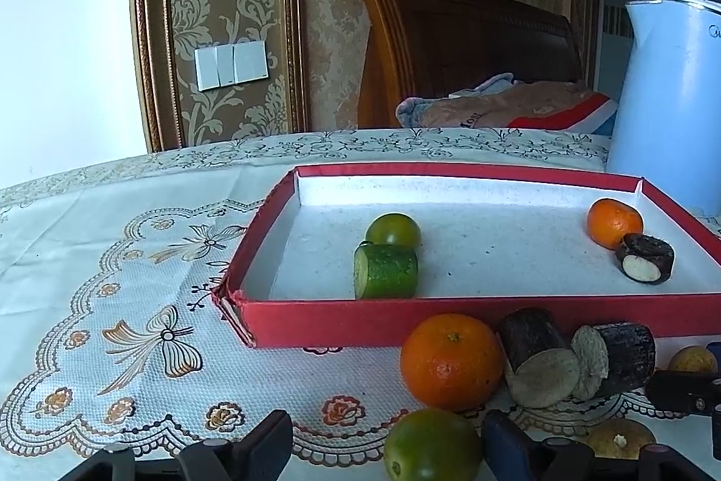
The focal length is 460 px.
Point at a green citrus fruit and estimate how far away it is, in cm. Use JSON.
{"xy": [432, 454], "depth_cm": 14.1}
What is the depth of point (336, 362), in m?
0.218
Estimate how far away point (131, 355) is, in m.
0.219
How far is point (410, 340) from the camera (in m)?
0.190
